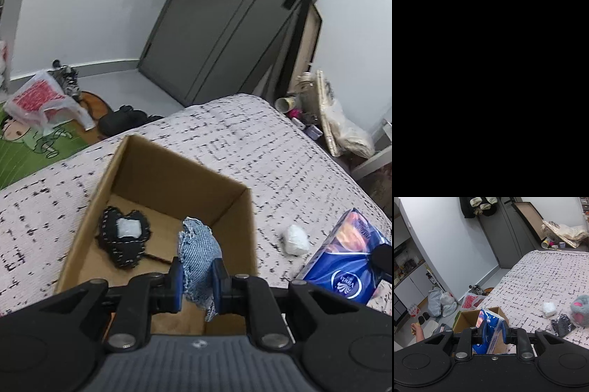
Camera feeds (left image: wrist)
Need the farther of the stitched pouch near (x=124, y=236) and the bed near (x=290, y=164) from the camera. the bed
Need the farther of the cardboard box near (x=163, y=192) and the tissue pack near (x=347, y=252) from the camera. the cardboard box
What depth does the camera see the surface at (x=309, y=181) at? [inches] approx. 23.2 in
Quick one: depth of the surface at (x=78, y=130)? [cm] approx. 96.7 cm
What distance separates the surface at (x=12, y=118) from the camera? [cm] approx. 84.5 cm
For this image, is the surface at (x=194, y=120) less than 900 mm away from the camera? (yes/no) yes
